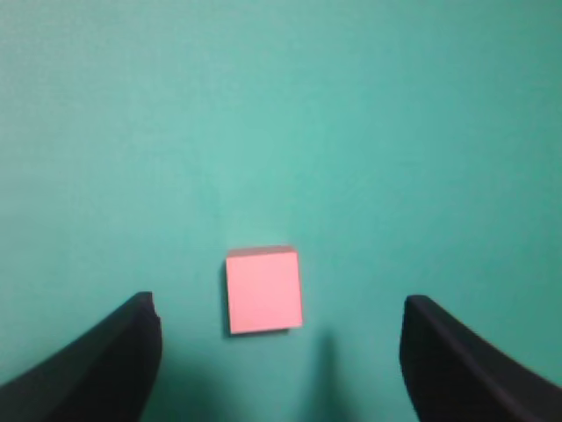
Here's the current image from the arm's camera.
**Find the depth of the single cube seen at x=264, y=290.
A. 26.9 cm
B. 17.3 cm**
B

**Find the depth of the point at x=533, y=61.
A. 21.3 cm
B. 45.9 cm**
A

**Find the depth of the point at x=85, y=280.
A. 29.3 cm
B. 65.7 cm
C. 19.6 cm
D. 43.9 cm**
C

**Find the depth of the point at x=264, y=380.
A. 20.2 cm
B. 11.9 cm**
A

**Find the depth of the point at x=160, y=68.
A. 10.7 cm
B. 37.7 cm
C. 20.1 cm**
C

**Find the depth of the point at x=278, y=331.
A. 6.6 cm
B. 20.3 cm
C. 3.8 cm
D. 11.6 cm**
B

